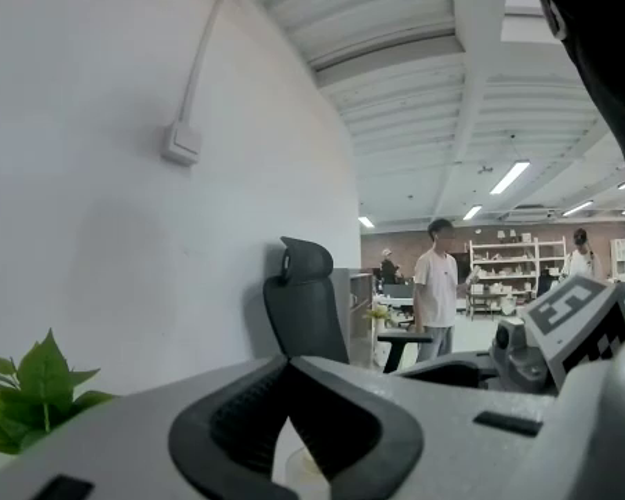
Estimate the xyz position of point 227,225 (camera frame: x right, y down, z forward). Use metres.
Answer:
(-0.253, -0.074, 0.591)

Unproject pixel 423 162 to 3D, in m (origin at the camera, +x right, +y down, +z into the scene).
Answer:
(1.823, -1.421, 3.125)

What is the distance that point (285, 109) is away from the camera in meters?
0.959

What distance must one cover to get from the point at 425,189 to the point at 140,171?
4982mm

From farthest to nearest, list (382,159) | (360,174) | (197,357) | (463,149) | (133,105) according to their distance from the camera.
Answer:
(360,174)
(382,159)
(463,149)
(197,357)
(133,105)

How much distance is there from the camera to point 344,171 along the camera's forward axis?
6.377 feet

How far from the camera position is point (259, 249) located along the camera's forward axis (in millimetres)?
723

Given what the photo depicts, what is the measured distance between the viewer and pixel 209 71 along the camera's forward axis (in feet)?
1.678

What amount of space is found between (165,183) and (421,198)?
5.465m

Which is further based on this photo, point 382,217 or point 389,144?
point 382,217

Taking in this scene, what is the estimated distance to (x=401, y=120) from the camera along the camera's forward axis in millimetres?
2161

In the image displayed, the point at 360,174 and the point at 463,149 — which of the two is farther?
the point at 360,174

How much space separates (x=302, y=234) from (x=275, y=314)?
0.533 m

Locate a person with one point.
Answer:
(437, 287)

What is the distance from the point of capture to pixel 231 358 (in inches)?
22.03

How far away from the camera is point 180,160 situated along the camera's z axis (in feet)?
1.420

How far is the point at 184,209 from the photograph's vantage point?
458 millimetres

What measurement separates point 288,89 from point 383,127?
68.73 inches
